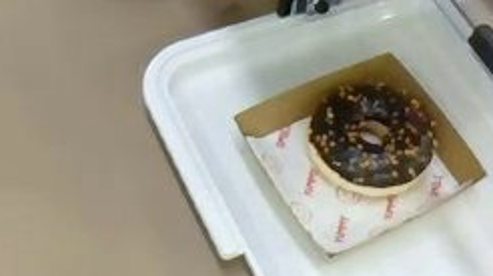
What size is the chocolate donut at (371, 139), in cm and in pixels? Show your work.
Physical size ≈ 9.1 cm
Edge pixels: (309, 140), (433, 140)
Apparent size = 433 - 309 = 124 px
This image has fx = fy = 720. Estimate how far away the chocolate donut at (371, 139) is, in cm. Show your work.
Distance = focal length · physical size / apparent size = 720 · 9.1 / 124 = 52.8 cm
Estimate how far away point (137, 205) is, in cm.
50.4
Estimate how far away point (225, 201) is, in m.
0.504
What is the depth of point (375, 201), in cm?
51.5
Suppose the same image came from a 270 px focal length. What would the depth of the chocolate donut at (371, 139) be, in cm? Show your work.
Distance = focal length · physical size / apparent size = 270 · 9.1 / 124 = 19.8 cm
